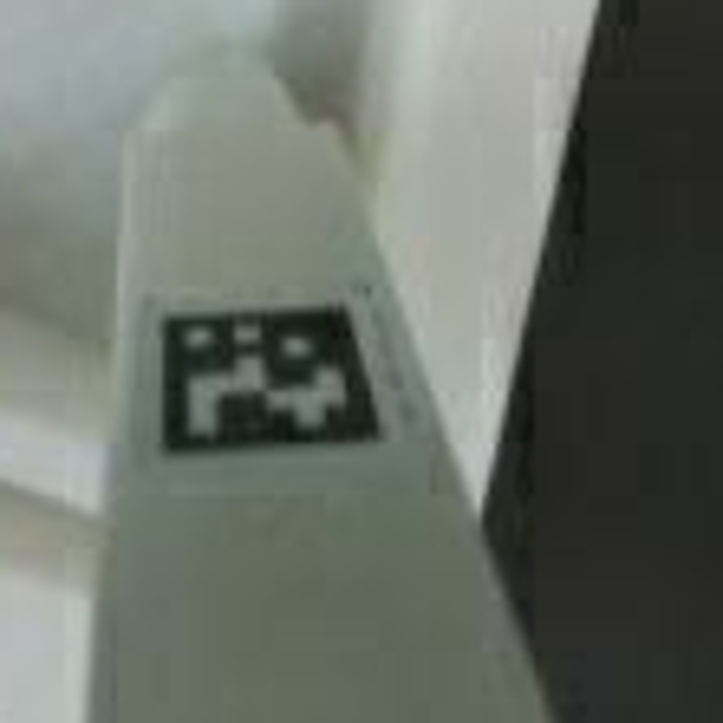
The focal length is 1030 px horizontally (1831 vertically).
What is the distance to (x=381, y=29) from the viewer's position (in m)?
0.17

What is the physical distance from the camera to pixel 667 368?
0.21 metres

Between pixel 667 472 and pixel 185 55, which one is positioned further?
pixel 667 472

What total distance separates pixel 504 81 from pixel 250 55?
4.4cm

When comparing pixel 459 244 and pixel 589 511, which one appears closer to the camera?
pixel 459 244

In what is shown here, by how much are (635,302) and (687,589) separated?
39 mm

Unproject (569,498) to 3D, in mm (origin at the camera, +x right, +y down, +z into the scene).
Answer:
(41, 15, 210)

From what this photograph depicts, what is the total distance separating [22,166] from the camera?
0.566 ft

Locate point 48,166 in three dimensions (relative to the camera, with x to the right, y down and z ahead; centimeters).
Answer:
(-5.4, -1.9, 17.3)

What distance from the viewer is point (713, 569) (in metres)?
0.22

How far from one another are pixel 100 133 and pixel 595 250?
9.3 centimetres

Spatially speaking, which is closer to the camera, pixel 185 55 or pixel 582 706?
pixel 185 55

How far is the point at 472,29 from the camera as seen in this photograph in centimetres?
15.7

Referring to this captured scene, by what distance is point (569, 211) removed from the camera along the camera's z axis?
0.20 meters

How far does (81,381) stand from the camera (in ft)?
0.56

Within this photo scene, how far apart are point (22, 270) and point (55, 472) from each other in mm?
27

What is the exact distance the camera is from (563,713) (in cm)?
22.0

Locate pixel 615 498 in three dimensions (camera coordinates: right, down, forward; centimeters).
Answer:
(5.0, 1.5, 21.2)

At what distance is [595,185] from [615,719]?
6.6 centimetres

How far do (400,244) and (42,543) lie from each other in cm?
6.5

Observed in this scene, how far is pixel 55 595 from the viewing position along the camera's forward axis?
16.6 cm
